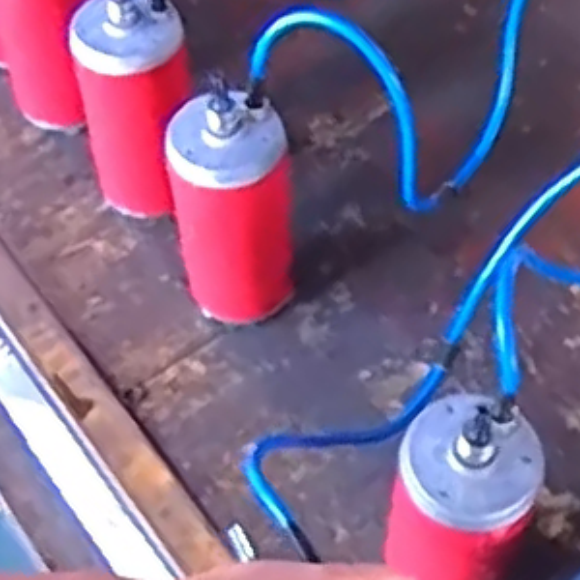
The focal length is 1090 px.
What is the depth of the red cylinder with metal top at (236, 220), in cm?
74.3
